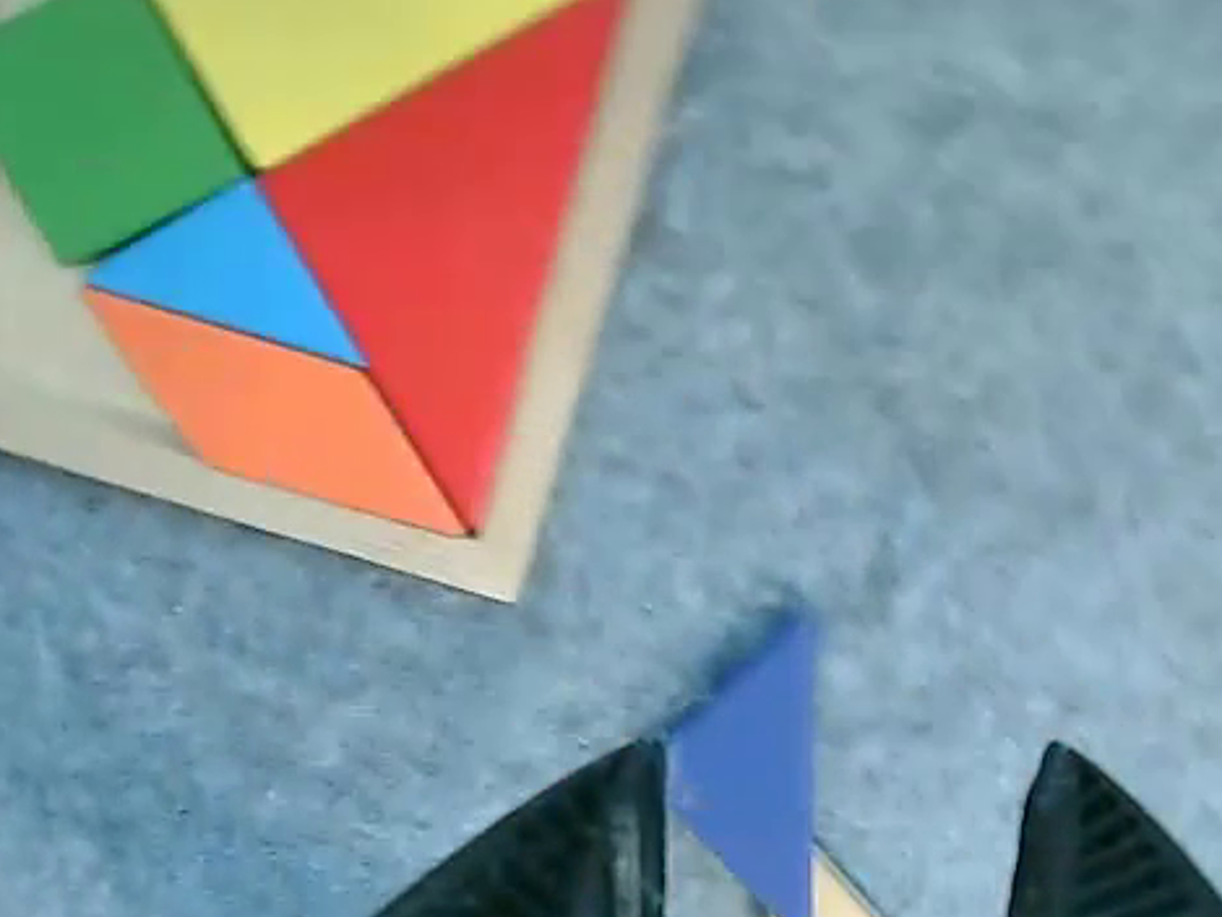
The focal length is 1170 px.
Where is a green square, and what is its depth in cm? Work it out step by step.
Pixel: (79, 89)
Endpoints: (1, 162), (183, 60)
Size in pixels = sqrt((183 - 1)**2 + (162 - 60)**2) = 209 px
Actual size ~ 3.5 cm
Depth = focal length * actual size / size in pixels = 1170 * 3.5 / 209 = 19.6 cm
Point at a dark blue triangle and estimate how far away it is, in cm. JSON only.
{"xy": [738, 780], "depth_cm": 23.0}
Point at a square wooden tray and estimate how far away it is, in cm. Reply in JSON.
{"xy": [3, 363], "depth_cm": 20.9}
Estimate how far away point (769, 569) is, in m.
0.22
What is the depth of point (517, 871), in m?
0.10
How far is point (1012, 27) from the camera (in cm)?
19.1
